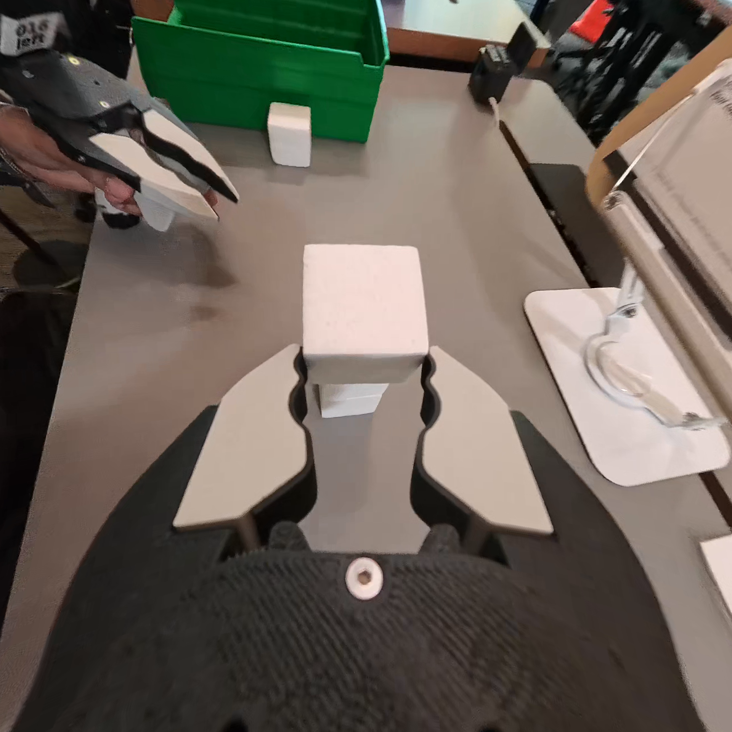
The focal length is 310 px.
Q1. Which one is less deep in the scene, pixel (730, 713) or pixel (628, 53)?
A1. pixel (730, 713)

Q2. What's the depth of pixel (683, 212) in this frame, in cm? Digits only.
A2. 21.4

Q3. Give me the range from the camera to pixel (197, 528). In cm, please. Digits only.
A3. 6.1

